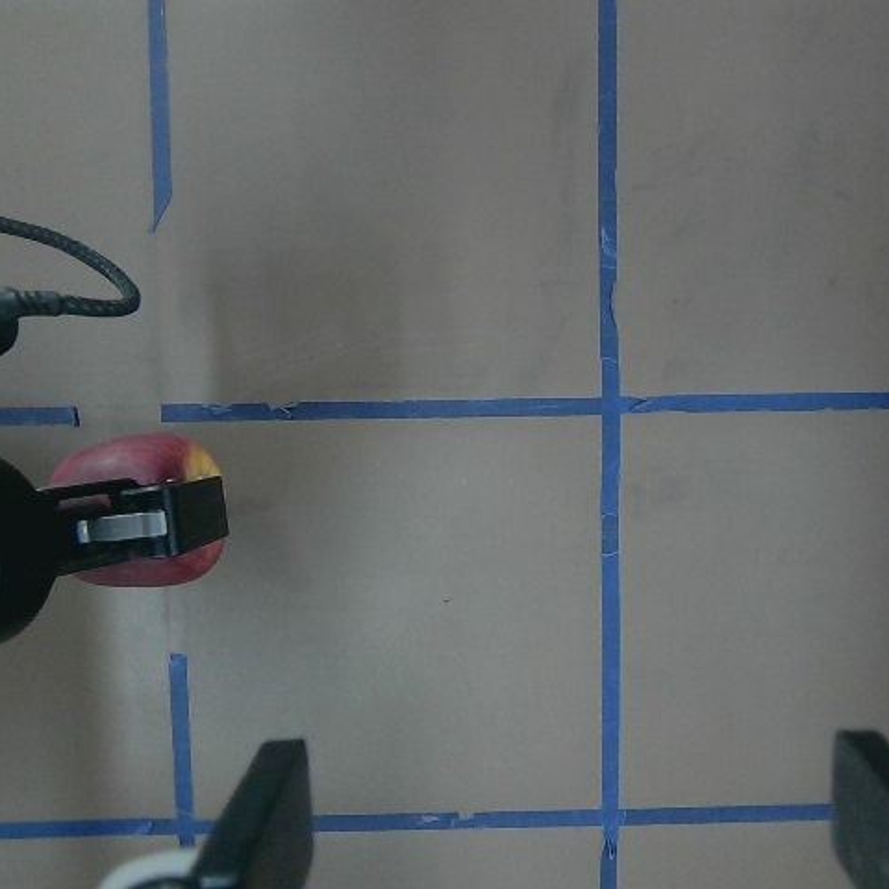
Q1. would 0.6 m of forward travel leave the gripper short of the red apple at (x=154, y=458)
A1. No.

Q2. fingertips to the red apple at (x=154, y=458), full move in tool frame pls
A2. Left: 0.175 m, up: 0.024 m, forward: 0.247 m.

